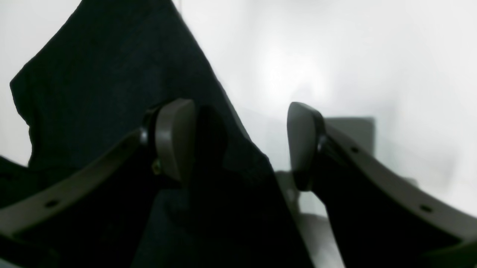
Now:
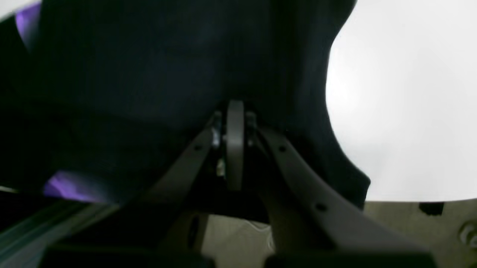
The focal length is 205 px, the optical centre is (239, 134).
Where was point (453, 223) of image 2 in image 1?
out of view
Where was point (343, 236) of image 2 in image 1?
on the gripper
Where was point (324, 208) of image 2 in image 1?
on the gripper
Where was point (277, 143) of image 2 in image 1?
on the gripper
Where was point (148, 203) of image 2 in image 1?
on the gripper
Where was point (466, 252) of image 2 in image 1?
out of view
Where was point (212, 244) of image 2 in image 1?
out of view
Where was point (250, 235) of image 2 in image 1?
out of view
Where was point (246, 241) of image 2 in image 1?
out of view
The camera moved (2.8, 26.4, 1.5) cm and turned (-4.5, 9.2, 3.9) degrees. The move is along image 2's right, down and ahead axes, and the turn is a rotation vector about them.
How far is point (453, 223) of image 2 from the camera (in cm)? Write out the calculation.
Match in image 1: out of view, so can't triangulate
Estimated depth ~ 85.7 cm
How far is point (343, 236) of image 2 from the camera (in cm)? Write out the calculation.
Match in image 1: it moves with the camera, so can't triangulate
Estimated depth ~ 4.9 cm
